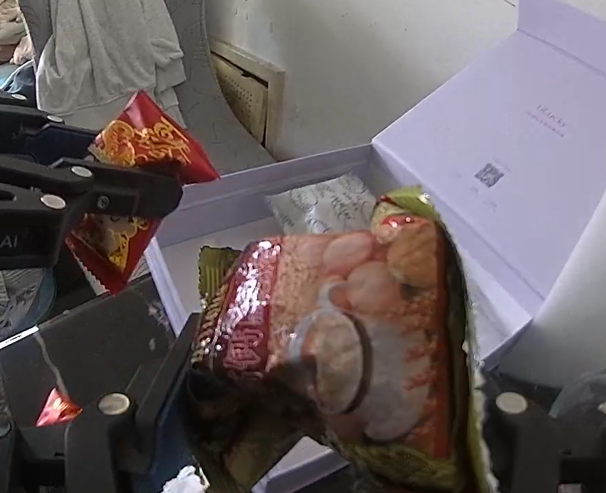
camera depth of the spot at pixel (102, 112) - 74 cm
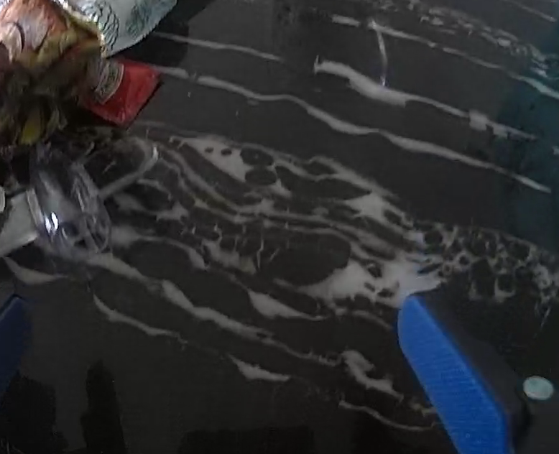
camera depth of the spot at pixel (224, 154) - 18 cm
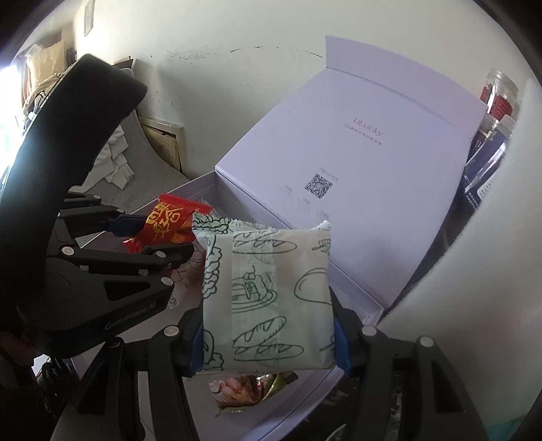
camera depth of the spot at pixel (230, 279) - 9 cm
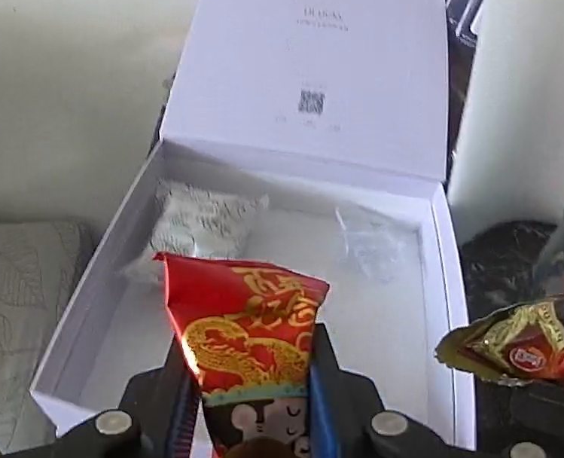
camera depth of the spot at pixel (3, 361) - 54 cm
